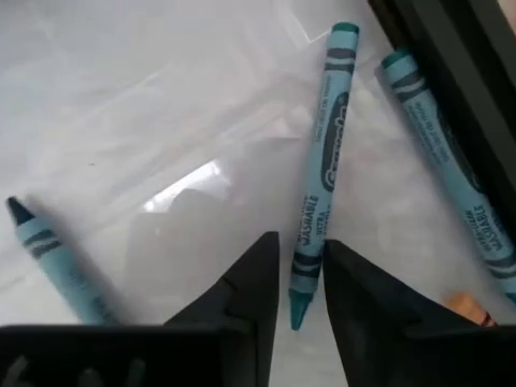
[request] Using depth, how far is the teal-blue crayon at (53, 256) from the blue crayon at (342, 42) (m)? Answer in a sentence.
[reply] That's roughly 0.112 metres.
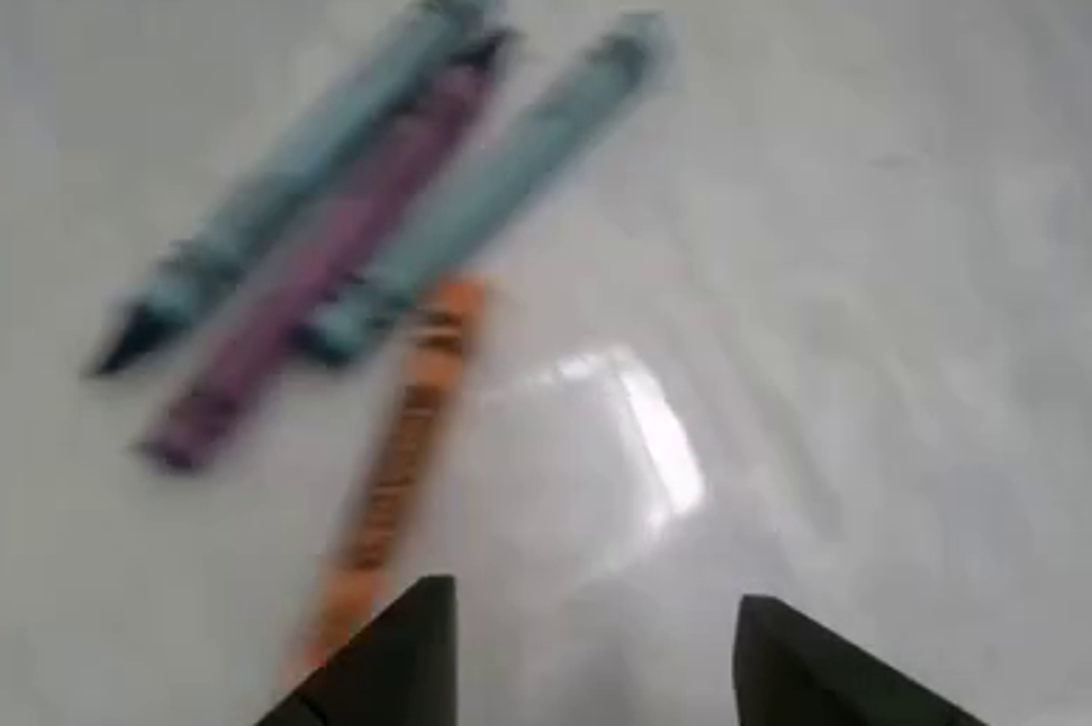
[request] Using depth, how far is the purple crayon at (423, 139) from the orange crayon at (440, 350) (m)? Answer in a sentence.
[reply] That's roughly 0.035 metres.
